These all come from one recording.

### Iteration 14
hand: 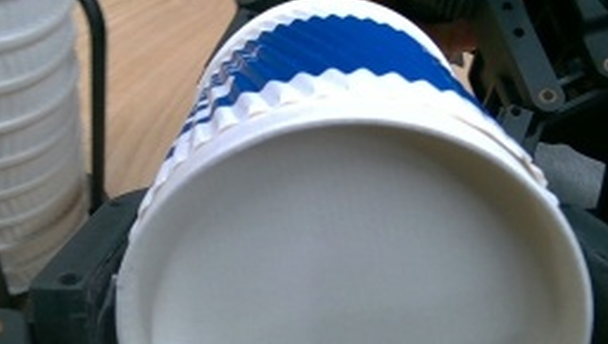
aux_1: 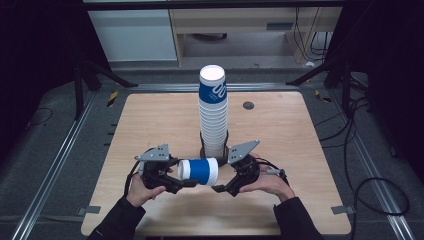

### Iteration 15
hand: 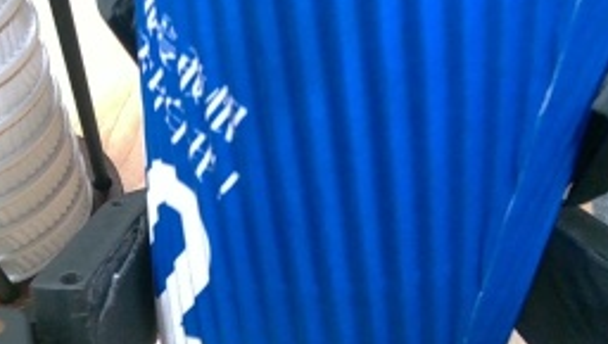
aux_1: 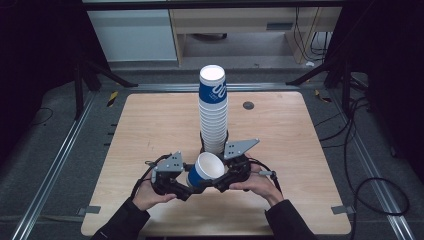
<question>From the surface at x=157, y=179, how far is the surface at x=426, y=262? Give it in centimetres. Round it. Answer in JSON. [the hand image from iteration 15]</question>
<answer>{"estimate_cm": 3}</answer>
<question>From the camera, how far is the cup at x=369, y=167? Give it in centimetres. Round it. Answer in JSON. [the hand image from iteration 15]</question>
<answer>{"estimate_cm": 5}</answer>
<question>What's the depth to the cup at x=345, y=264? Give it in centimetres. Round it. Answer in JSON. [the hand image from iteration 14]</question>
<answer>{"estimate_cm": 7}</answer>
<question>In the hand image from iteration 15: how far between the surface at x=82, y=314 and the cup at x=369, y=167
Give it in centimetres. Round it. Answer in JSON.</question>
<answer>{"estimate_cm": 4}</answer>
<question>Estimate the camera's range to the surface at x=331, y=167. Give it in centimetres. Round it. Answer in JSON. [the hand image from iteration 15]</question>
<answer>{"estimate_cm": 5}</answer>
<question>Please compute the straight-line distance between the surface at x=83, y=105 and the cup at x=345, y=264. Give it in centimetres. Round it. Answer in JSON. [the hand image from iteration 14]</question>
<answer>{"estimate_cm": 30}</answer>
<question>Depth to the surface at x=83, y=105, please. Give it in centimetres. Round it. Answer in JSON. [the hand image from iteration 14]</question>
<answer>{"estimate_cm": 33}</answer>
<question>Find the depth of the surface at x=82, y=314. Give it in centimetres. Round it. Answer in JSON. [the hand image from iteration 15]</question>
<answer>{"estimate_cm": 6}</answer>
